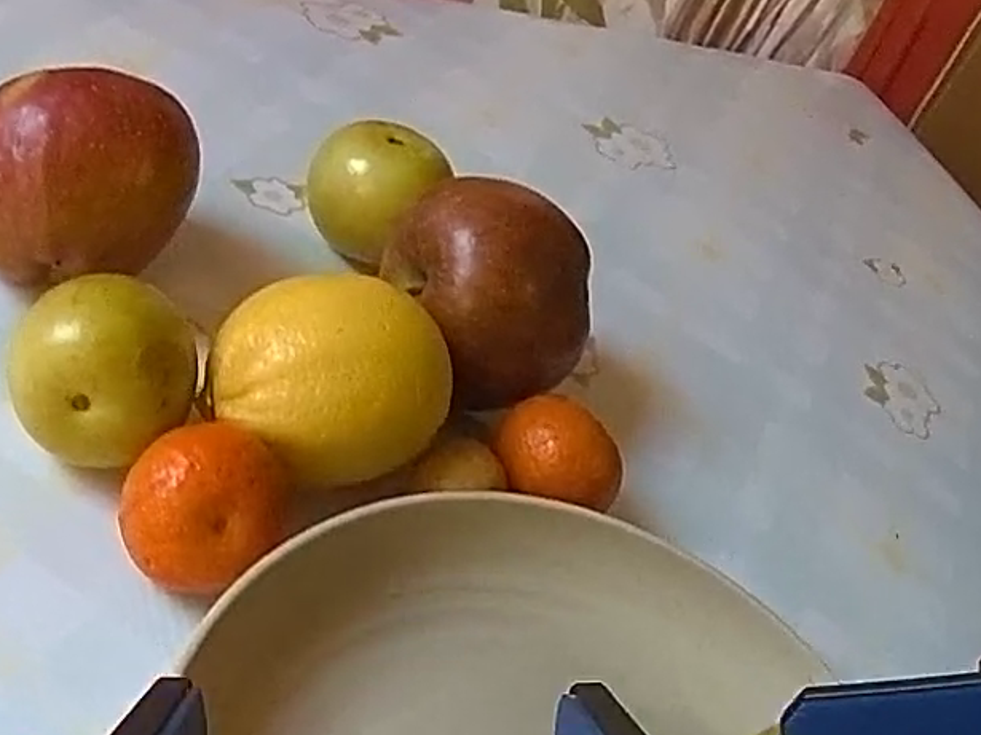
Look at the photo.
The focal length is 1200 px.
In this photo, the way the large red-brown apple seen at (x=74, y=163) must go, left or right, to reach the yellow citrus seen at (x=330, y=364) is right.
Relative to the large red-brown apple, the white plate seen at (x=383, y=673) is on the right in the image.
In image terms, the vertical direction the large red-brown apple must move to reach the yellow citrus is down.
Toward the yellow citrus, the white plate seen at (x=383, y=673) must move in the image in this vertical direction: up.
